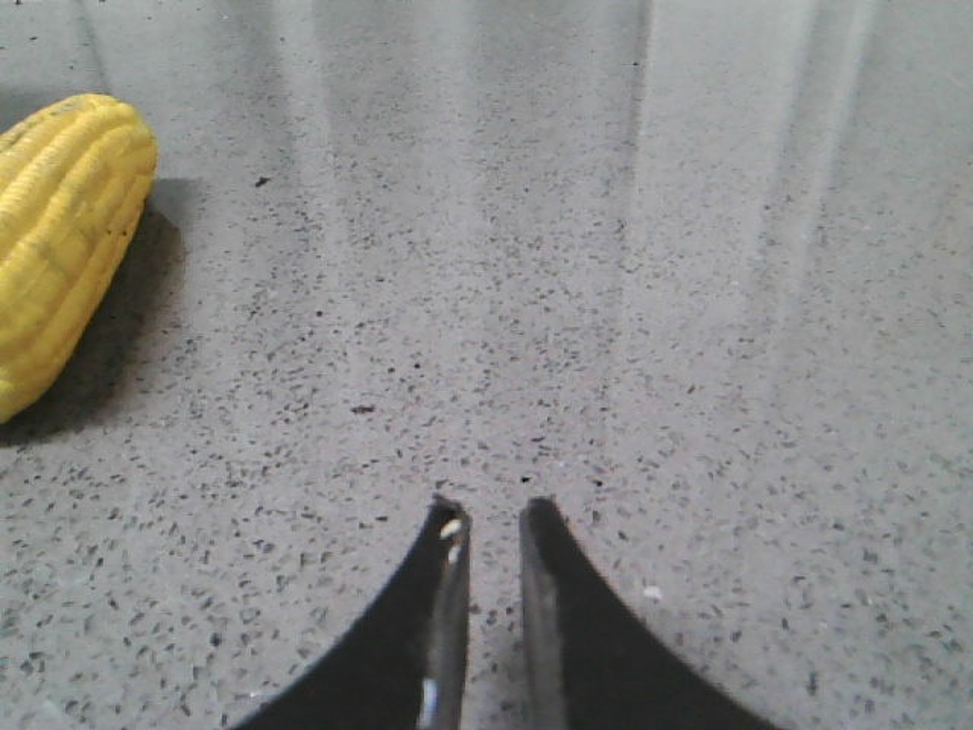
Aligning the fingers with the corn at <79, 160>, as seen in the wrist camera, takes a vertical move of 44 mm up.
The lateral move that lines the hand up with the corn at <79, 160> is 125 mm left.
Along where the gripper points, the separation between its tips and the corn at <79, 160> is 140 mm.
